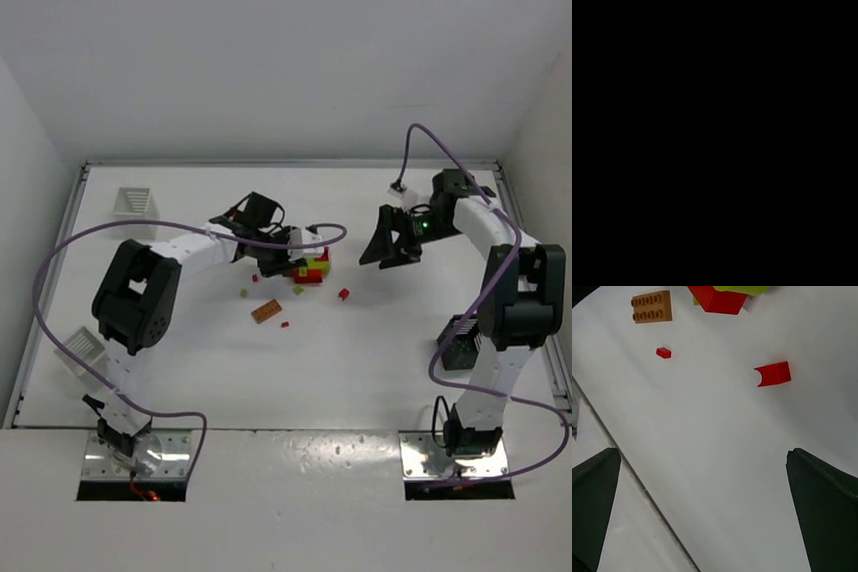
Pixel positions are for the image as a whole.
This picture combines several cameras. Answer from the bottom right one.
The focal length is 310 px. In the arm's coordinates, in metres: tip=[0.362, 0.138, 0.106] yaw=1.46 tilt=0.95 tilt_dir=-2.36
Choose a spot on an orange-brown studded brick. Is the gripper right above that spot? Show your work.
Orange-brown studded brick: pixel (652, 306)
Going straight down, the gripper lands at: (824, 404)
Error right in the image ≈ -0.207 m
Error up in the image ≈ 0.071 m
Image right, in the arm's axes = (cos(yaw), sin(yaw)) = (cos(1.46), sin(1.46)) = (0.111, 0.994)
Image up, in the arm's axes = (-sin(yaw), cos(yaw)) = (-0.994, 0.111)
Move = error right · image right + error up · image up = -0.207 · (0.111, 0.994) + 0.071 · (-0.994, 0.111) = (-0.094, -0.198) m
Target = tip + move = (0.362, 0.138) + (-0.094, -0.198) = (0.268, -0.060) m
Length of the move = √((-0.094)² + (-0.198)²) = 0.219 m
Lined up (within 0.02 m)? 0.219 ≥ 0.02, so no
